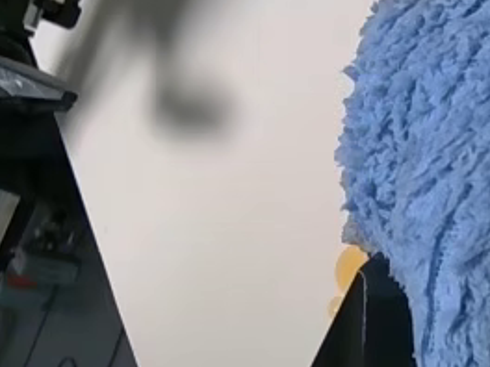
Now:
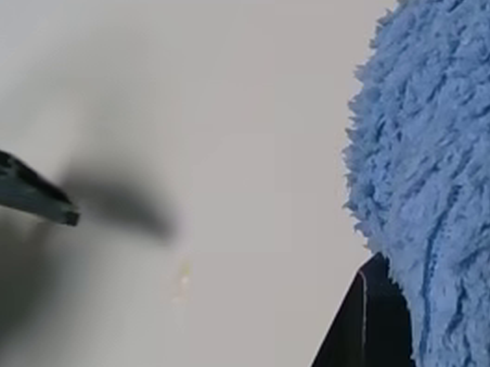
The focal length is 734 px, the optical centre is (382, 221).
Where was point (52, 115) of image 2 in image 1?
out of view
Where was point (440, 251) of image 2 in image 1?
moved
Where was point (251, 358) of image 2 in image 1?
out of view
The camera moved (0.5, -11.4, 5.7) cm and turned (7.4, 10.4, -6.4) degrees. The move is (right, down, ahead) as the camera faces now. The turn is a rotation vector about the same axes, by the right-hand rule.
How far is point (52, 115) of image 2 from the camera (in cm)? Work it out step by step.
In image 1: out of view, so can't triangulate
Depth by eye ≈ 29.0 cm
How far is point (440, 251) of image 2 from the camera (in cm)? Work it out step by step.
In image 1: it moved, so can't triangulate
Depth by eye ≈ 8.3 cm
